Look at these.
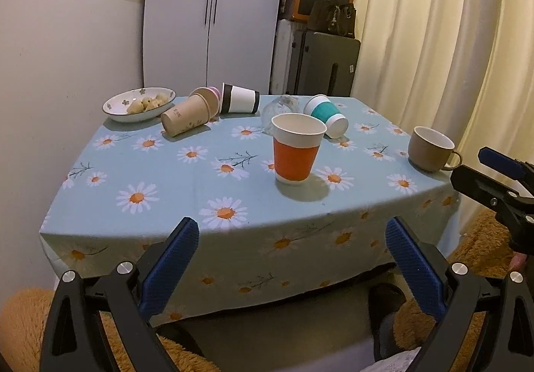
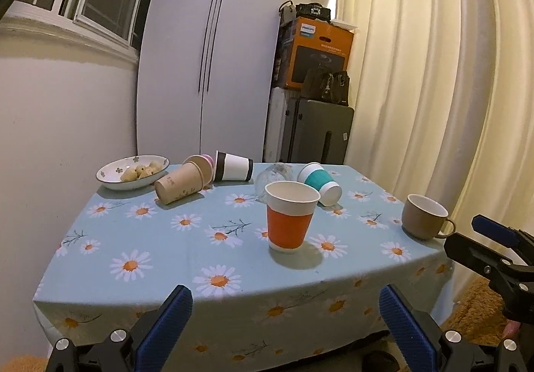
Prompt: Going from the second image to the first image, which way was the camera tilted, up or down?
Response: down

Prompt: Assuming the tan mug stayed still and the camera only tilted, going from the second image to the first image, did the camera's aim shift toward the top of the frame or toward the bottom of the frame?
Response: toward the bottom of the frame

